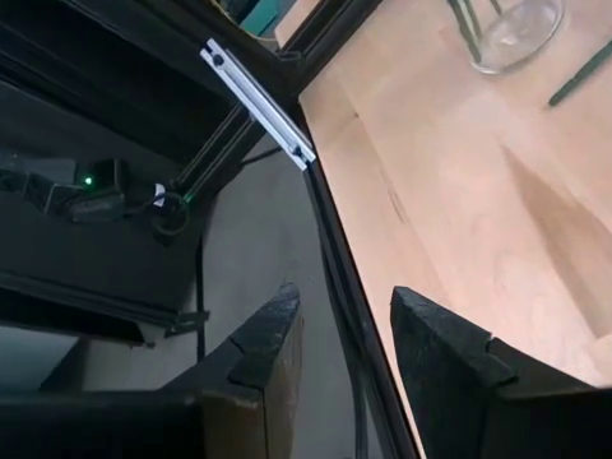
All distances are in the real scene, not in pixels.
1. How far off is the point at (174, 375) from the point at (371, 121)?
approx. 2.05 metres
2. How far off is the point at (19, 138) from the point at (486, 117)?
approx. 2.18 metres
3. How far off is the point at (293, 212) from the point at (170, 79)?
approx. 1.38 metres
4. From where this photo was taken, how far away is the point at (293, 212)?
approx. 1.81 metres
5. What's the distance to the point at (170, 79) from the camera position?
approx. 2.55 metres
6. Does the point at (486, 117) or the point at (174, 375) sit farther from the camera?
the point at (174, 375)
